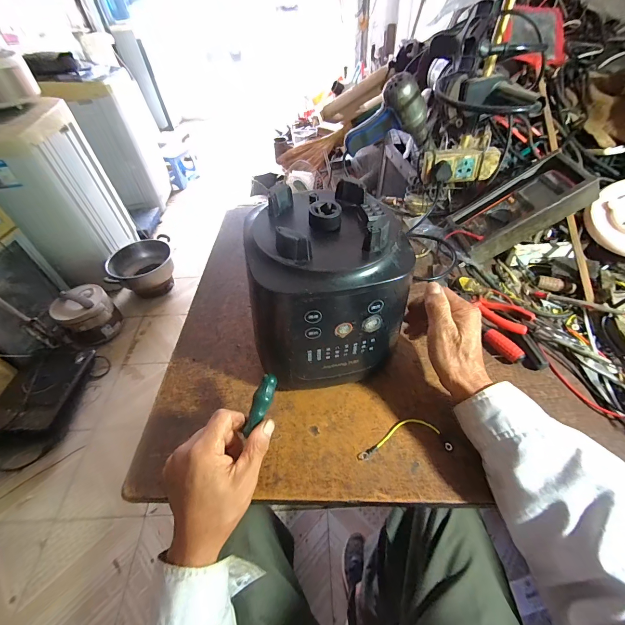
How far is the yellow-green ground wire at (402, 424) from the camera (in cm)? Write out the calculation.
Opposite edges: (357, 455), (453, 445)
Physical size ~ 11.6 cm
Size in the image = sqrt((453 - 357)**2 + (455 - 445)**2) = 97 px
Focal length ~ 310 px
Distance from the camera = focal length * physical size / size in the image = 310 * 11.6 / 97 = 37.1 cm
